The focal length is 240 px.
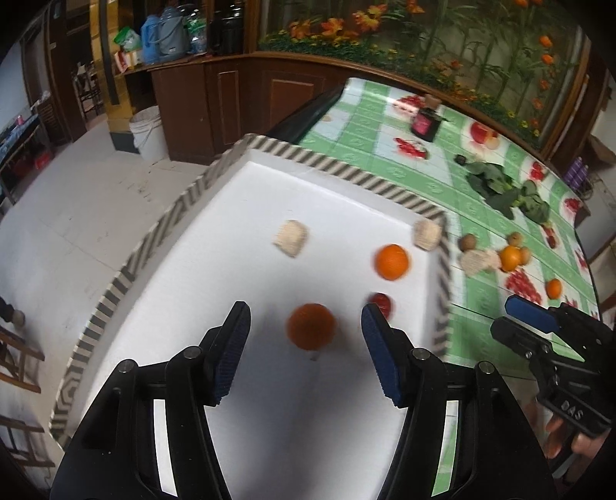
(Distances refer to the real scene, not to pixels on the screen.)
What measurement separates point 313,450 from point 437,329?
125 mm

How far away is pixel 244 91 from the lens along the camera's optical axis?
1085mm

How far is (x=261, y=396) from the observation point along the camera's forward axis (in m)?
0.131

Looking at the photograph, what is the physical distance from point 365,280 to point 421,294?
56 mm

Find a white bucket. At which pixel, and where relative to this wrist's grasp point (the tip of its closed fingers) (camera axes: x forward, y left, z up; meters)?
(148, 133), offset (1.091, 1.079, 0.852)

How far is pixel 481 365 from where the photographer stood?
0.062 m

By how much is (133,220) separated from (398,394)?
58.75 inches

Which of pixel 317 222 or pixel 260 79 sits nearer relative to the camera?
pixel 317 222

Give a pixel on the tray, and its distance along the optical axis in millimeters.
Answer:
(339,169), 222 millimeters

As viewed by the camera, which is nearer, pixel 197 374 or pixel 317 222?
pixel 197 374

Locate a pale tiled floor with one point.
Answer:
(69,215)

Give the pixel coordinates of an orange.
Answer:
[311,326]

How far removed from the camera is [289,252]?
7.16 inches

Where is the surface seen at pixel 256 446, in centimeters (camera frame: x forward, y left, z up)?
(11.0, 3.1, -12.3)

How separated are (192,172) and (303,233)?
1.492m

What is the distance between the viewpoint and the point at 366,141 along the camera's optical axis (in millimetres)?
339

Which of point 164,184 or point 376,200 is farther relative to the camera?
point 164,184

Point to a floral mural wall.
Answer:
(443, 42)

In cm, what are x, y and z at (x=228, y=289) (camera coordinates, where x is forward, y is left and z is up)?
(16.7, 5.7, -2.8)

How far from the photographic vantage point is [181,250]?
0.175m

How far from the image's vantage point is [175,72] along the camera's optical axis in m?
0.869

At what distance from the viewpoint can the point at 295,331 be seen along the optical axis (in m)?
0.145
